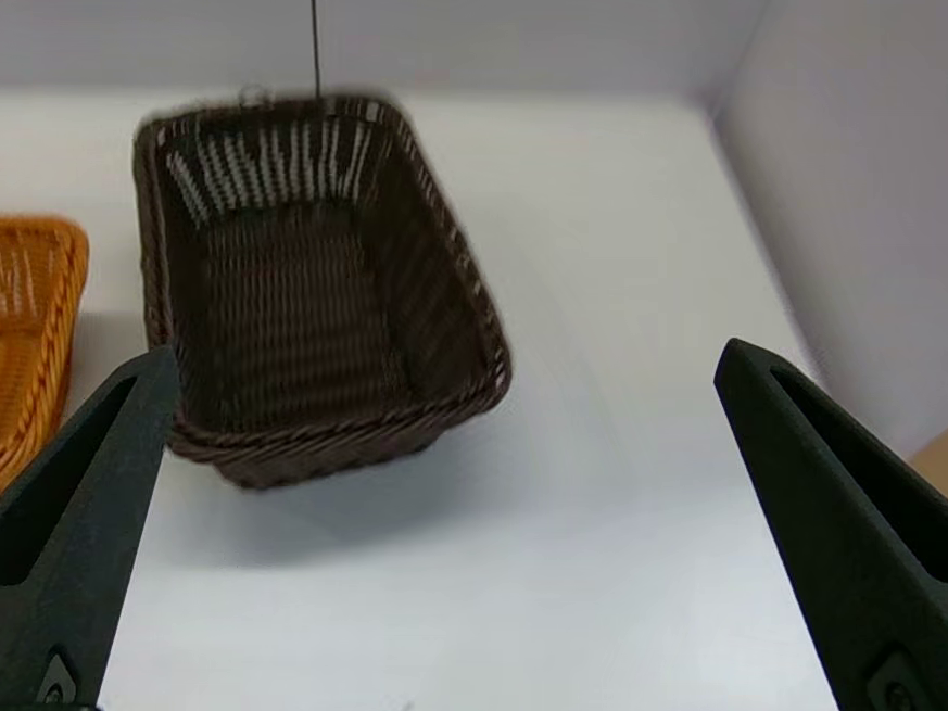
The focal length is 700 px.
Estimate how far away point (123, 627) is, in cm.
39.5
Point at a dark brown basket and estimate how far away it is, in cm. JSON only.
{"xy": [319, 302], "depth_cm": 53.7}
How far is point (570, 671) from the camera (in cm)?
38.5
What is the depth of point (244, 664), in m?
0.38
